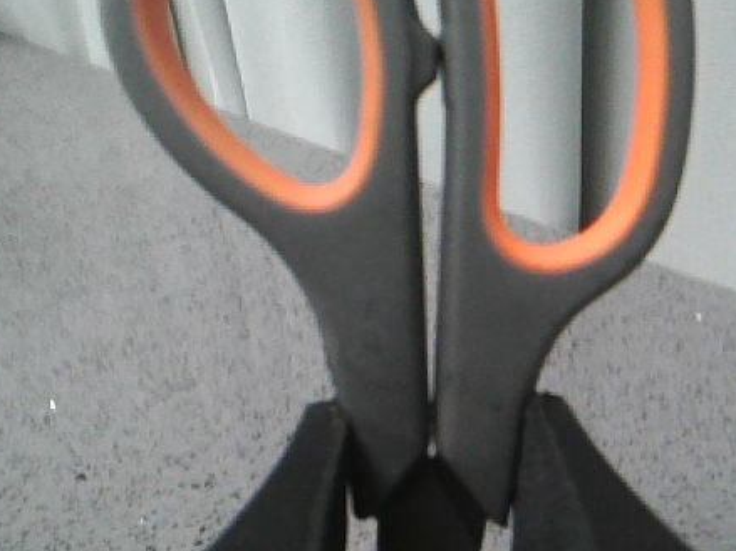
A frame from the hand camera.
In the gripper's frame, the scissors's up/down displacement from the approach line is 1.0 centimetres up.
The TCP must translate sideways to align with the scissors, by 0.2 centimetres right.
